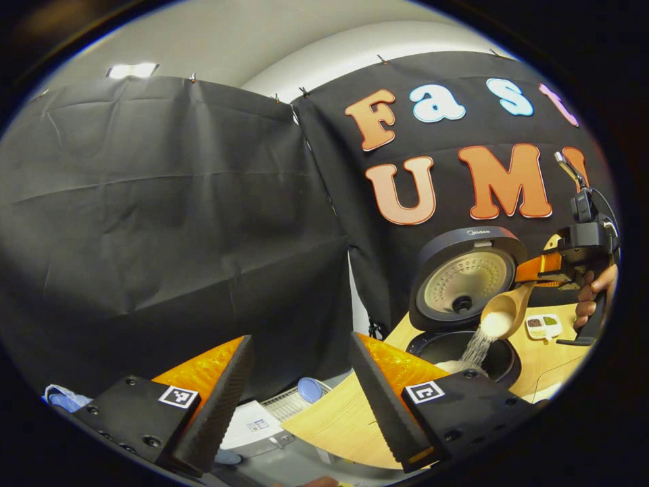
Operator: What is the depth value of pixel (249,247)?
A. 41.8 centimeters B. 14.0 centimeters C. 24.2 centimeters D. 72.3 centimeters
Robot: D. 72.3 centimeters
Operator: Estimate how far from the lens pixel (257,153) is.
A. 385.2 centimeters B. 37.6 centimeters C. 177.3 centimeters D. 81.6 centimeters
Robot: D. 81.6 centimeters
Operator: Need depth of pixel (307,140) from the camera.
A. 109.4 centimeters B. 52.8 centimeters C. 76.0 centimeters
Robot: A. 109.4 centimeters
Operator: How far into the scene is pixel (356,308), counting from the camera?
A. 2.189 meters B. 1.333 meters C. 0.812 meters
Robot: B. 1.333 meters
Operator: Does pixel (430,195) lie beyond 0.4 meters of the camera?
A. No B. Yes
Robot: B. Yes
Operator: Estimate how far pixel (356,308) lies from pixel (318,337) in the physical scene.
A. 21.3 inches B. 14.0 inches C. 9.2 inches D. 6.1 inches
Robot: B. 14.0 inches
